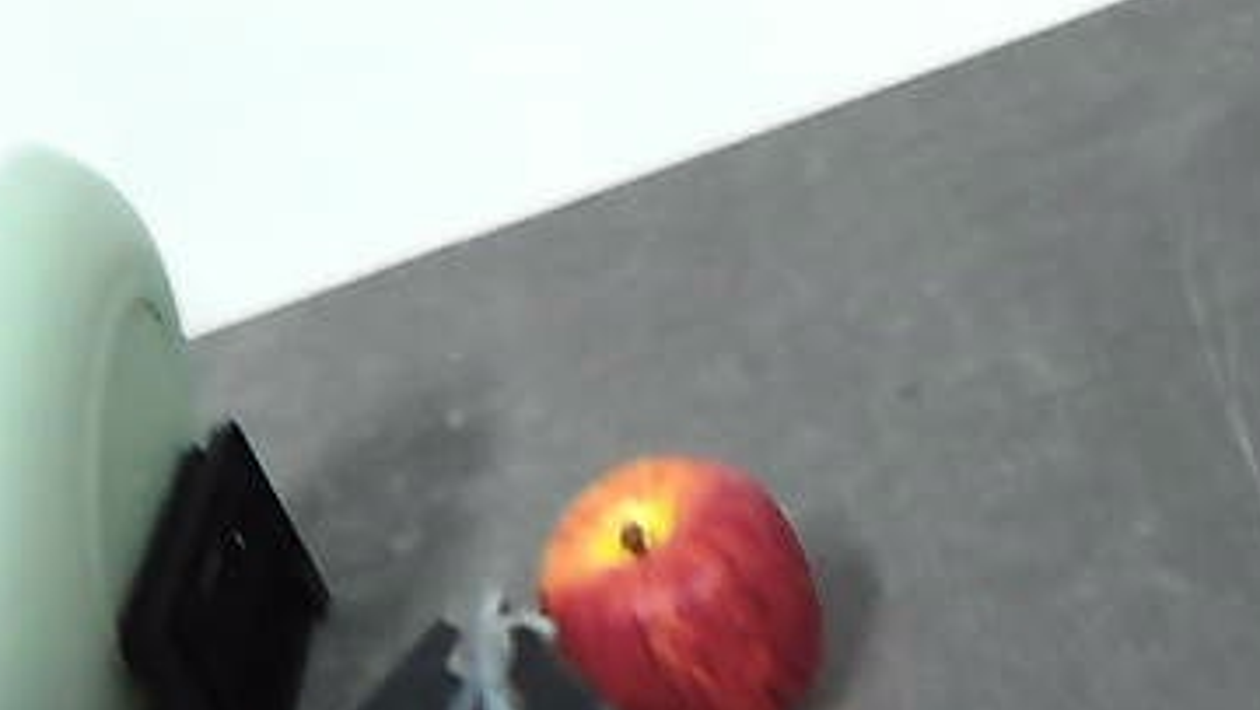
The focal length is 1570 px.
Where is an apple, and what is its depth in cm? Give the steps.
Location: (673, 571)
Endpoints: (581, 492), (794, 704)
Span in the image = √((794 − 581)² + (704 − 492)²) = 301 px
Actual span ≈ 7.8 cm
Distance = focal length × actual span / span in the image = 1570 × 7.8 / 301 = 40.7 cm
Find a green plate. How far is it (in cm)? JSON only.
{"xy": [61, 407], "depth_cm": 40.8}
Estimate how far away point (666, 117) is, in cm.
78.3
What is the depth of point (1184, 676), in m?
0.380
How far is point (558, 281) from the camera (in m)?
0.727
